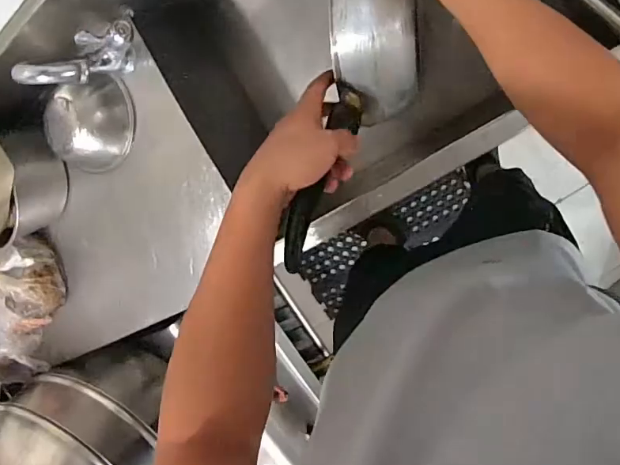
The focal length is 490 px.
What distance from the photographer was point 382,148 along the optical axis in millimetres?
758

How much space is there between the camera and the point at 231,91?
0.67 m

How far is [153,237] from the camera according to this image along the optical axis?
0.65 meters

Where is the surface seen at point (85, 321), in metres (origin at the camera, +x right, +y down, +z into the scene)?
(-0.369, 0.158, 0.746)

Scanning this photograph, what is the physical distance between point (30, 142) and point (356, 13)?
0.54m

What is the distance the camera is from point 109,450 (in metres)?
0.78

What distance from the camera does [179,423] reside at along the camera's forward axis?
324mm

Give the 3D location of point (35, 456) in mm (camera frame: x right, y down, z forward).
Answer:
(-418, 367, 620)

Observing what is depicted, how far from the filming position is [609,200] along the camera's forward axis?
0.29m

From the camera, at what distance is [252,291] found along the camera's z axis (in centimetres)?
38.4

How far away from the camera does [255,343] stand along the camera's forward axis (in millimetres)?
372

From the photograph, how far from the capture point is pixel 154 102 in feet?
1.90

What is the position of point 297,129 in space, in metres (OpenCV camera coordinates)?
(-0.011, -0.091, 0.427)

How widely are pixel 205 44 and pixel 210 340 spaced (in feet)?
1.46
